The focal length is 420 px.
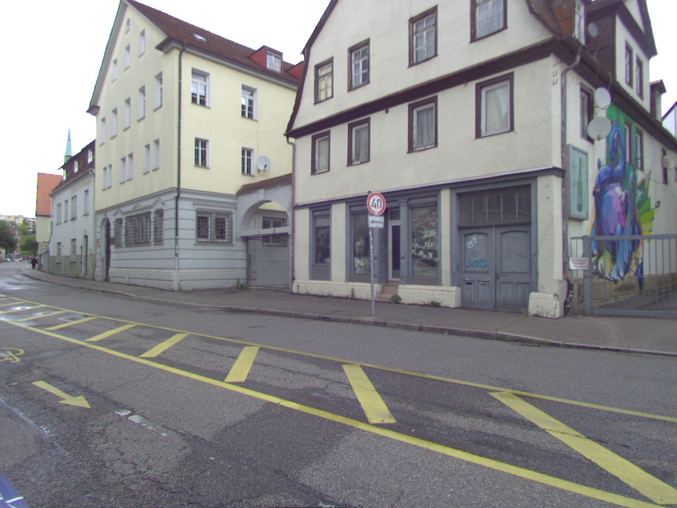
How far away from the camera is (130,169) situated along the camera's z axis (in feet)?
74.2

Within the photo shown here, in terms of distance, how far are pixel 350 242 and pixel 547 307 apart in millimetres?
6985

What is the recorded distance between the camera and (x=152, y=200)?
2015cm

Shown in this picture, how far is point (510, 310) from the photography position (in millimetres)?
11688

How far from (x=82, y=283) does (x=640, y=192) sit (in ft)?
95.5

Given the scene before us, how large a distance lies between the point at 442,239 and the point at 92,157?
88.8ft

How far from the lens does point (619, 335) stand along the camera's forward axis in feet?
28.4

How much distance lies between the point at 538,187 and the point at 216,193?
556 inches

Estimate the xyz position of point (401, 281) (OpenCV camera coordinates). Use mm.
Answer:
(2018, 875, 13880)

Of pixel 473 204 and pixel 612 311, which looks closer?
pixel 612 311

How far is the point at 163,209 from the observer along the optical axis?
1928cm

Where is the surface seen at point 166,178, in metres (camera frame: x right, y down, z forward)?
(-7.91, -3.39, 18.89)

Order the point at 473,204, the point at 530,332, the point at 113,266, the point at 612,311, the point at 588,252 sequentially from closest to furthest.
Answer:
the point at 530,332, the point at 612,311, the point at 588,252, the point at 473,204, the point at 113,266

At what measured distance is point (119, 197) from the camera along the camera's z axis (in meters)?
23.3

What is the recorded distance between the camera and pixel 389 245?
1496 cm

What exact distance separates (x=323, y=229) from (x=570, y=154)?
28.2 feet

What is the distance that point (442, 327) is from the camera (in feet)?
31.2

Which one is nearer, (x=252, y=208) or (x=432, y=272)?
(x=432, y=272)

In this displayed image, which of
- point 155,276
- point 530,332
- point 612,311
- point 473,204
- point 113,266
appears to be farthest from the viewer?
point 113,266

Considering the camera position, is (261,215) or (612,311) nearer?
(612,311)

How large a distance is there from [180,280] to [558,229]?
14939 millimetres

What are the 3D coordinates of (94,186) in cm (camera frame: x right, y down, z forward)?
(-1614, -433, 2704)

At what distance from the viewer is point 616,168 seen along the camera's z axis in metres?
14.4
